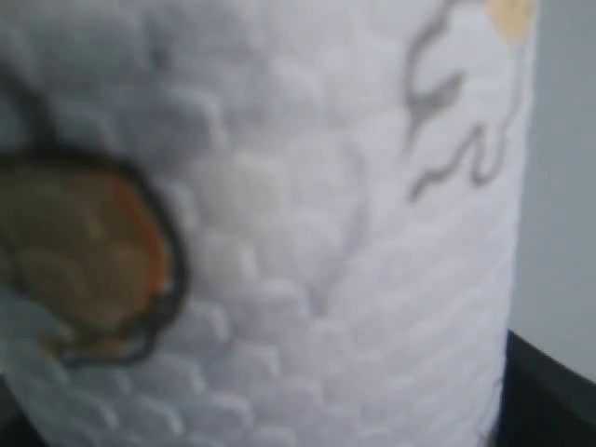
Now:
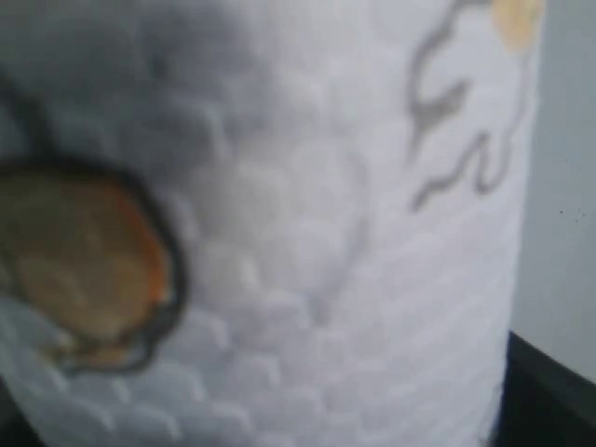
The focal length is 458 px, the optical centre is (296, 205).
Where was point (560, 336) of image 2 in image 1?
hidden
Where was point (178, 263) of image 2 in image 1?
moved
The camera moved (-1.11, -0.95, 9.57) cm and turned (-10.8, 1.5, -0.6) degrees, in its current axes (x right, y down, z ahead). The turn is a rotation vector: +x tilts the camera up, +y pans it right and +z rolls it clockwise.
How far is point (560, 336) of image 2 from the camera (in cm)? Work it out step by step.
Same point in image 1: hidden, so can't triangulate
Depth by eye ≈ 29.5 cm
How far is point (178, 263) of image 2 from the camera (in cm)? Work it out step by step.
Same point in image 1: it moved, so can't triangulate
Depth by eye ≈ 5.1 cm
